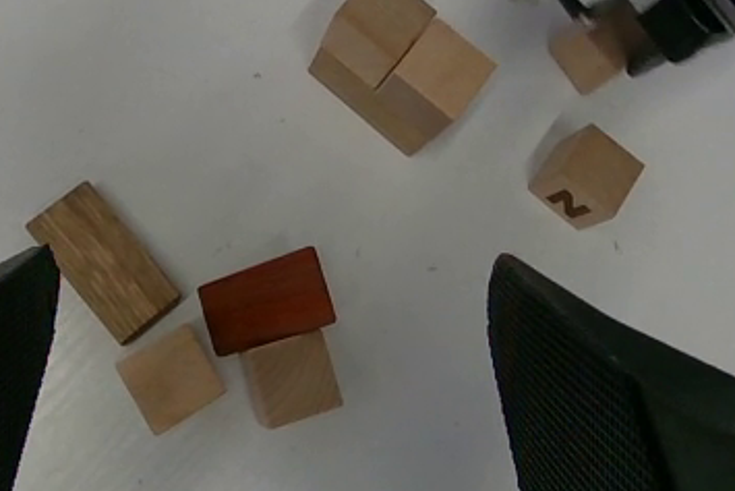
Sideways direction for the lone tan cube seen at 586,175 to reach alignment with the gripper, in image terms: left.
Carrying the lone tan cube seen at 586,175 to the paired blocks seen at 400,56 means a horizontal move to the left in the frame.
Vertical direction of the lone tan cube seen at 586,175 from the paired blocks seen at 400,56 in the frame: down
